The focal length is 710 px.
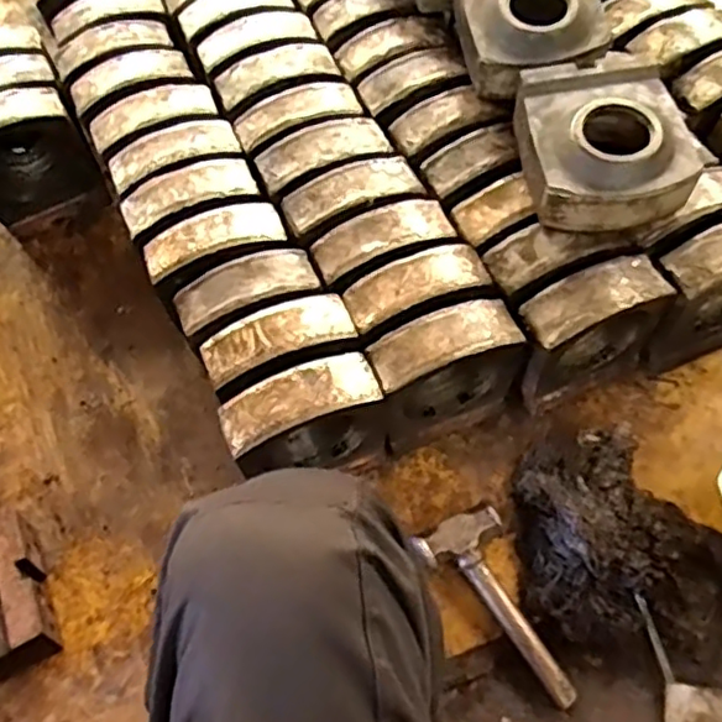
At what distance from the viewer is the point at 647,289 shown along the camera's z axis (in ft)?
2.485

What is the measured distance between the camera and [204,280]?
792 mm

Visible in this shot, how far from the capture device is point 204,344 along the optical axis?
76.3 centimetres

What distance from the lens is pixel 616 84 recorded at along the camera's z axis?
2.595 ft

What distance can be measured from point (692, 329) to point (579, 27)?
1.284 feet

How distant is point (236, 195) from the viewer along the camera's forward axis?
2.776 ft

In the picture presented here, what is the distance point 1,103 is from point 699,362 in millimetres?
992

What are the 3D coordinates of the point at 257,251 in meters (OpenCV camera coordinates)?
(-0.118, -0.125, 0.807)

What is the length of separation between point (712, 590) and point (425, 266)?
18.82 inches

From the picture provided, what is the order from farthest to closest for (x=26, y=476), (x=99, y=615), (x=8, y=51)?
(x=8, y=51) > (x=26, y=476) > (x=99, y=615)

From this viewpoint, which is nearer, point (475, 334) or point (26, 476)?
point (475, 334)

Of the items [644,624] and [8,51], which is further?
[8,51]

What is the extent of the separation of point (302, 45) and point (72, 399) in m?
0.575

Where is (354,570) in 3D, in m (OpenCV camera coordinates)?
(-0.003, 0.094, 0.316)

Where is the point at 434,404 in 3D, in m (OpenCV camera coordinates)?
(0.087, 0.052, 0.836)

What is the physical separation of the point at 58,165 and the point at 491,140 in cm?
63.4

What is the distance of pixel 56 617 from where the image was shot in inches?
31.75

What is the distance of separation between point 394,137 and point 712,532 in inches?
23.69

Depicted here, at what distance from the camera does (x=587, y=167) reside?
74.4cm

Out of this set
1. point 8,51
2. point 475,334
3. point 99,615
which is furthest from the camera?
point 8,51

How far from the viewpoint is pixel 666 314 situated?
81.0 centimetres

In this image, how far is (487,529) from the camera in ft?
2.576

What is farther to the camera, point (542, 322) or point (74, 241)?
point (74, 241)
